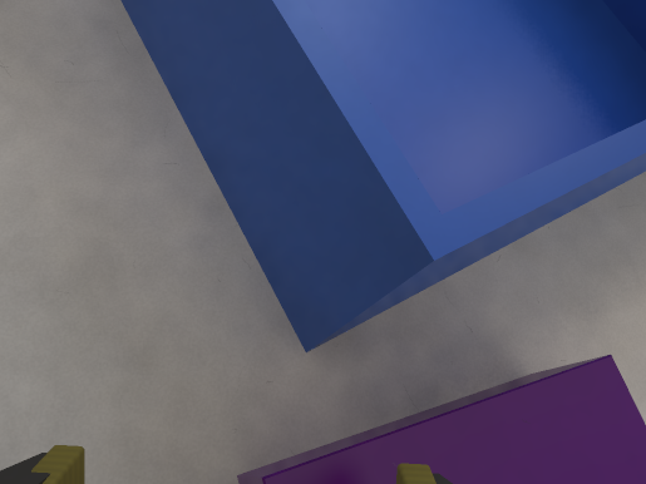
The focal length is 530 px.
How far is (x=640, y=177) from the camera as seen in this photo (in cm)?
23.5

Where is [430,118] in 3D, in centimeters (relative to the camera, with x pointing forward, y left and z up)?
(20.8, -4.2, 4.9)

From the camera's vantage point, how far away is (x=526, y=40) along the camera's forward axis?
24.4cm

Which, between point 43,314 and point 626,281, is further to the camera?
point 626,281

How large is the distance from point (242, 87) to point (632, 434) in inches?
5.27

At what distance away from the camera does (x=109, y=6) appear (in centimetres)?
18.7

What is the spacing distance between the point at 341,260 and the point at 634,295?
5.77 inches

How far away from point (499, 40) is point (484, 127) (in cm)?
5.2

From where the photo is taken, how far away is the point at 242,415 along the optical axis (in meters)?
0.148

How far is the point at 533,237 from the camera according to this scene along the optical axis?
204 millimetres

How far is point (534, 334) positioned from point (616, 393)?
0.141 ft

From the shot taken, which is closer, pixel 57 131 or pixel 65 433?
pixel 65 433

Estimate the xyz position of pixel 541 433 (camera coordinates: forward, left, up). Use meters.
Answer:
(0.134, -0.054, -0.047)

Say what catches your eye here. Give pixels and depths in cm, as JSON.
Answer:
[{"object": "block", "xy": [494, 454], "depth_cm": 12.8}]

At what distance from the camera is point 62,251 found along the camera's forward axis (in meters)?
0.149

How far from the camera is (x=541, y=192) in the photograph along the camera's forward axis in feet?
0.336

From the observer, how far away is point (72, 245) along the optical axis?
15.1cm
